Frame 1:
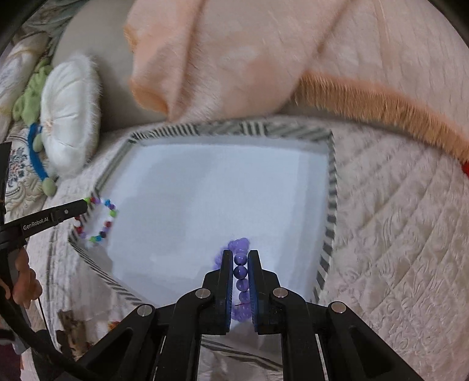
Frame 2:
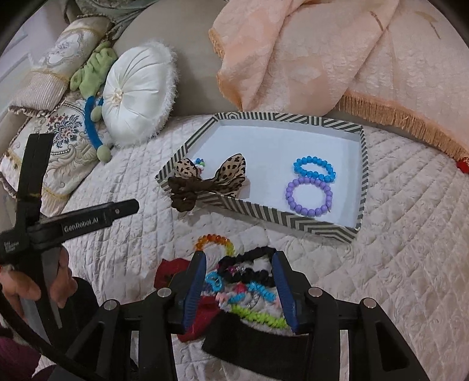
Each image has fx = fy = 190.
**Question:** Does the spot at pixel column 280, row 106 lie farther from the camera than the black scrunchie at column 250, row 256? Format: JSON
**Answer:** {"result": true}

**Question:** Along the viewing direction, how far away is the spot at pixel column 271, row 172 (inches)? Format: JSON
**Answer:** {"result_in": 11.8}

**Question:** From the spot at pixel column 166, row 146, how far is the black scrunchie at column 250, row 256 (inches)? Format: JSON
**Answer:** {"result_in": 15.6}

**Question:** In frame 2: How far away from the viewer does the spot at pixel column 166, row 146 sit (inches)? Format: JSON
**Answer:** {"result_in": 19.0}

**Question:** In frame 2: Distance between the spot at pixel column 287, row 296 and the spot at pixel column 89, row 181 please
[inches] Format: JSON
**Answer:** {"result_in": 28.9}

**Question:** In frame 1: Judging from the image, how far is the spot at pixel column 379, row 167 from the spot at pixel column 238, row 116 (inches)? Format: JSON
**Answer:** {"result_in": 8.7}

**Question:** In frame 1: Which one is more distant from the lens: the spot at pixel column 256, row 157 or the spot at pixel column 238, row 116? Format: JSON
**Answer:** {"result": "spot at pixel column 238, row 116"}

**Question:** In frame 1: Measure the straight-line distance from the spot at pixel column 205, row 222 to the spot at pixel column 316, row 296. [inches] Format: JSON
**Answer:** {"result_in": 5.2}

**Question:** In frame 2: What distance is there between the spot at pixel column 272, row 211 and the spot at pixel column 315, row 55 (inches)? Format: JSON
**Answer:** {"result_in": 13.4}

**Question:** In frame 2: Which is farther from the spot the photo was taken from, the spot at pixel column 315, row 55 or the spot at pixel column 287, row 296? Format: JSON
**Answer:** {"result": "spot at pixel column 315, row 55"}

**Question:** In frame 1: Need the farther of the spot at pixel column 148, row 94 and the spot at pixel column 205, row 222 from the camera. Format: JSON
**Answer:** {"result": "spot at pixel column 148, row 94"}

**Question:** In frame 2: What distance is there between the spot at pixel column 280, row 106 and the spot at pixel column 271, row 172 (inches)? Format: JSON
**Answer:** {"result_in": 8.3}

